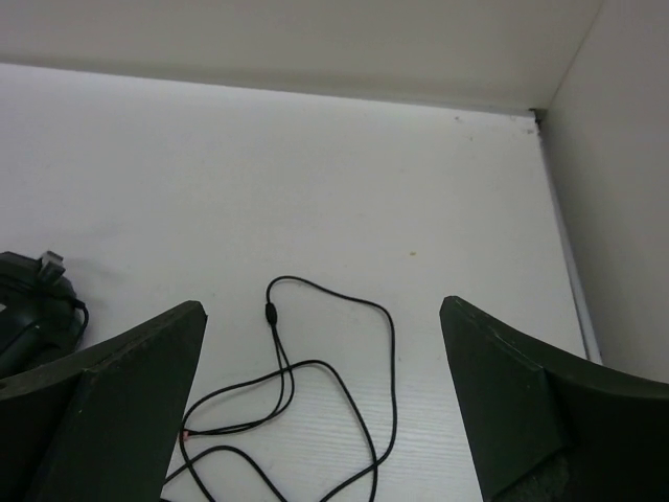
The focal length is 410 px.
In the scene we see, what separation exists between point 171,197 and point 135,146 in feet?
0.354

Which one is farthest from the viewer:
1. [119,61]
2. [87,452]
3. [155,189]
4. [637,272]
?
[119,61]

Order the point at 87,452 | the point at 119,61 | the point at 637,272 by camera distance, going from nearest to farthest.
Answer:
the point at 87,452 < the point at 637,272 < the point at 119,61

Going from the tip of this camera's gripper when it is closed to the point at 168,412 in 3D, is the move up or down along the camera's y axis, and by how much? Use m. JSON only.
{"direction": "down", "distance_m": 0.026}

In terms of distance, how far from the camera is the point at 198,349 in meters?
0.142

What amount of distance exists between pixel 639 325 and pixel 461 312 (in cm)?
37.7

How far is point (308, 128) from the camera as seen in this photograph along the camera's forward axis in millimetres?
566

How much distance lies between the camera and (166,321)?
119 millimetres

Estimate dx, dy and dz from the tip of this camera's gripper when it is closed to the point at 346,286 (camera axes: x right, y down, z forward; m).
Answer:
(0.015, 0.014, 0.280)

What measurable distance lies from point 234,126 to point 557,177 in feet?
1.474

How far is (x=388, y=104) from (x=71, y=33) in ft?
1.552

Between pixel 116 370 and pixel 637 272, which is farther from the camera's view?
pixel 637 272

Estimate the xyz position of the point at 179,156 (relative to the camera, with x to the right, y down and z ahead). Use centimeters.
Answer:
(-20.2, -12.5, 52.8)

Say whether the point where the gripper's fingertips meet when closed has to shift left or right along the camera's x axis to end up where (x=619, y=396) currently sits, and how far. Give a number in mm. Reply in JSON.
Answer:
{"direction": "right", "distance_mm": 46}

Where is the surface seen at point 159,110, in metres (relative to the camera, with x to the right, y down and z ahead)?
(-0.250, -0.203, 0.579)

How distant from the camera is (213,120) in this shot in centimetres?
57.0

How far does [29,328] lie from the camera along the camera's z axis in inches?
13.01

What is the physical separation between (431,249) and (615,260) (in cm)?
19.7

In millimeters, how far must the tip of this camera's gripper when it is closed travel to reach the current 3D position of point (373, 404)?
246

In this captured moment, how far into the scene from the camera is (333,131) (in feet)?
1.852

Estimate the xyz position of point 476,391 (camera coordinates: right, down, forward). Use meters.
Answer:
(0.039, 0.038, 0.114)

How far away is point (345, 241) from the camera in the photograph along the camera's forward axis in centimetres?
46.1

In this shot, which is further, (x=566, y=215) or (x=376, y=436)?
(x=566, y=215)

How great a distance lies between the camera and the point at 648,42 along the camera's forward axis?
42.2cm

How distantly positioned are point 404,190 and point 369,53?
221mm

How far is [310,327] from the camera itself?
0.402 m

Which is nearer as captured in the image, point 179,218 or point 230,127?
point 179,218
